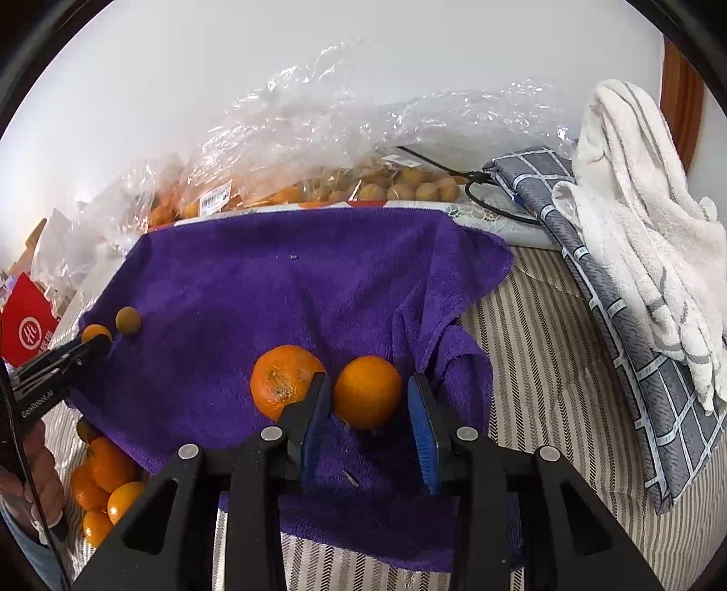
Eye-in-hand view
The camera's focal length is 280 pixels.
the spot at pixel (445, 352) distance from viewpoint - 0.124m
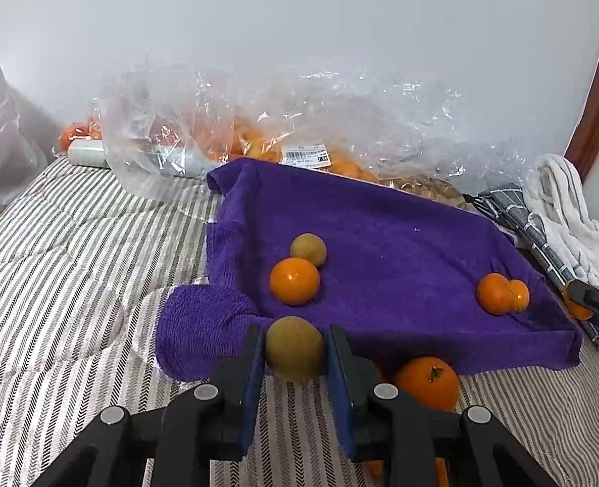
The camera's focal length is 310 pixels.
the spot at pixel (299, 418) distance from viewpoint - 0.147m
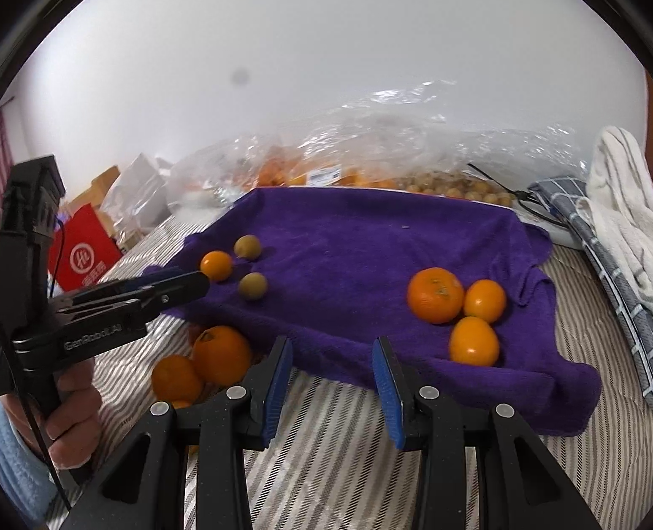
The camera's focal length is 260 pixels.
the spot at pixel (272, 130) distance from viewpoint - 0.446m
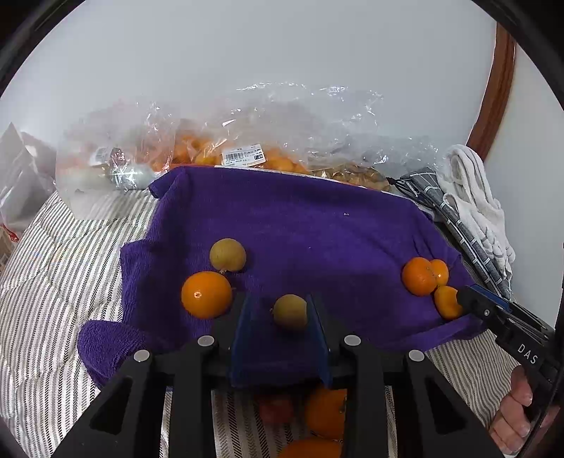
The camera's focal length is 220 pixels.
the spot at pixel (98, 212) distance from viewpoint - 0.186m
